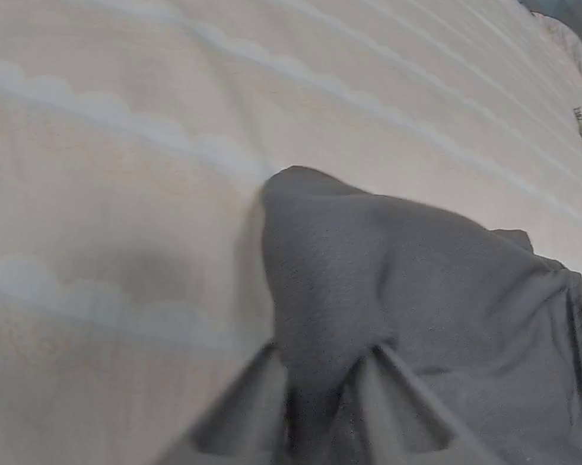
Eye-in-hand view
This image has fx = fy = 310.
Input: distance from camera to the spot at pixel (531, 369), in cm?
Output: 15.5
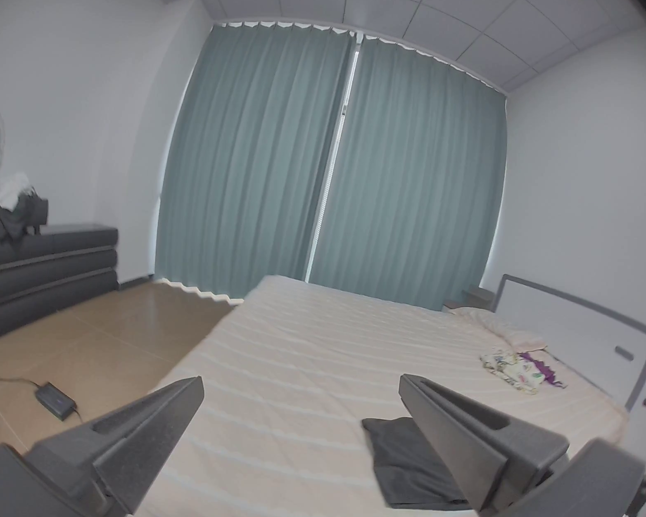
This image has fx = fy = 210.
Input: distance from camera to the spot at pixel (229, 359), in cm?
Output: 49.9
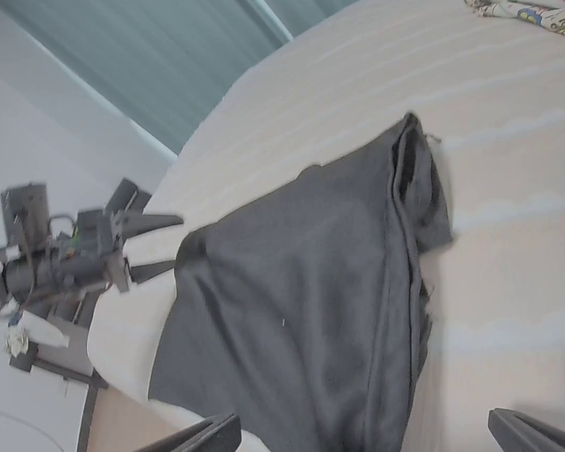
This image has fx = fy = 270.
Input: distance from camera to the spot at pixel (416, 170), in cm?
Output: 16.6
